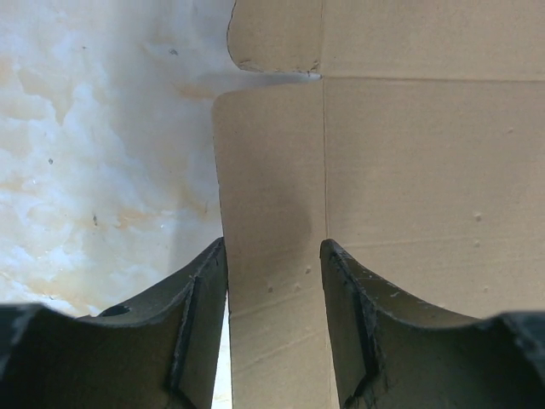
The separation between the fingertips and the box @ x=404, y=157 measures 0.080 meters.
